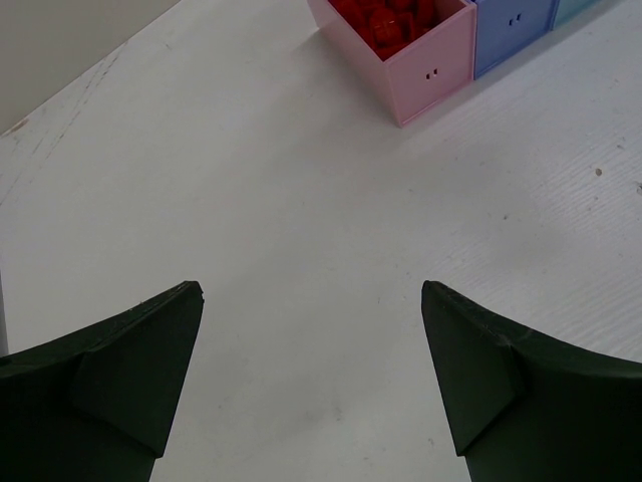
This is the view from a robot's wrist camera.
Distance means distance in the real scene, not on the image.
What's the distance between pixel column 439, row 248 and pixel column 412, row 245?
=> about 2.0 centimeters
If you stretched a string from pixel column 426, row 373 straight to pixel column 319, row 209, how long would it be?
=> about 15.6 centimeters
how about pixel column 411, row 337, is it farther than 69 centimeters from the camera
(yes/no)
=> no
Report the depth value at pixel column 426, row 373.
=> about 26.7 centimeters
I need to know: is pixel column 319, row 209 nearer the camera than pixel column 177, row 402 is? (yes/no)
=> no
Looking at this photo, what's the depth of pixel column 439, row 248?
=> about 29.4 centimeters
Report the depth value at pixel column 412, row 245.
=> about 30.1 centimeters
